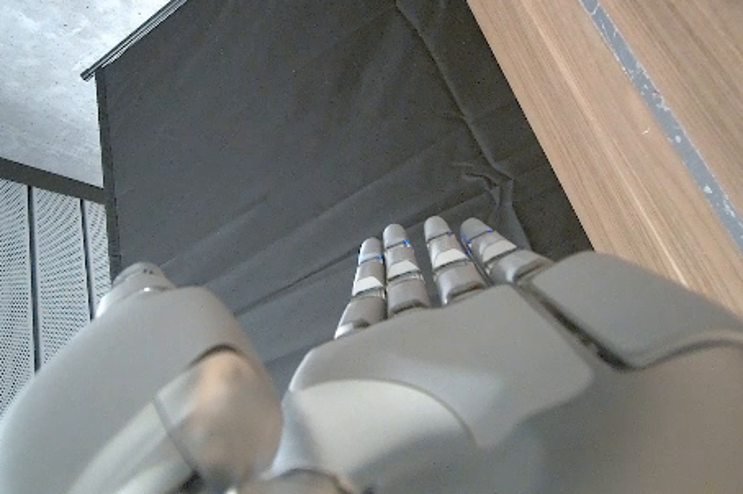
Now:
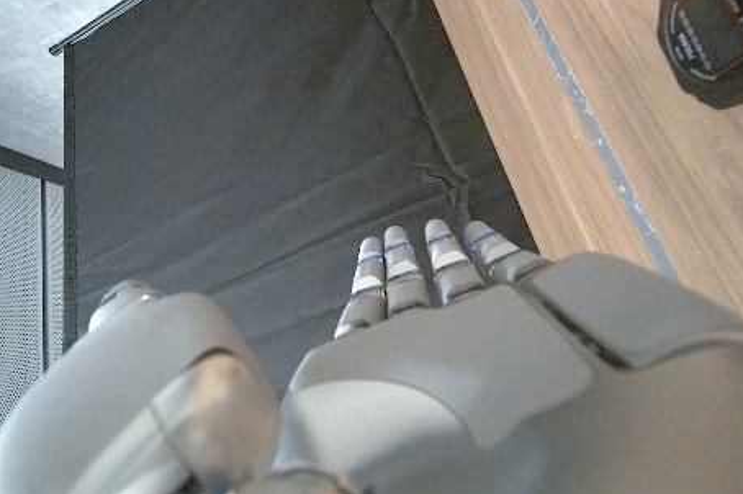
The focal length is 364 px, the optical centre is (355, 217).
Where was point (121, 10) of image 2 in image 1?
[146, 30]
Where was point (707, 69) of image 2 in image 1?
out of view
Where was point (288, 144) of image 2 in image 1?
[321, 152]
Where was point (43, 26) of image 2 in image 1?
[73, 53]
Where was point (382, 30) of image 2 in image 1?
[409, 27]
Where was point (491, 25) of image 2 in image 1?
[536, 15]
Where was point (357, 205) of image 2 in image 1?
[396, 210]
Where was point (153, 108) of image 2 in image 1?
[184, 125]
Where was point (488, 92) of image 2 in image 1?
[530, 84]
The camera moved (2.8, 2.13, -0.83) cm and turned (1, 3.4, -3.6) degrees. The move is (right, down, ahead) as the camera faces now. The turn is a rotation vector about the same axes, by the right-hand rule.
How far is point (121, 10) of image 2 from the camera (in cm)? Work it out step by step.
Match in image 1: (146, 30)
Lens distortion: small, but non-square pixels can throw off triangulation
Depth by eye ≈ 94.5 cm
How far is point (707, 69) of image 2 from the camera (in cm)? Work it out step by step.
Match in image 1: out of view, so can't triangulate
Depth by eye ≈ 15.5 cm
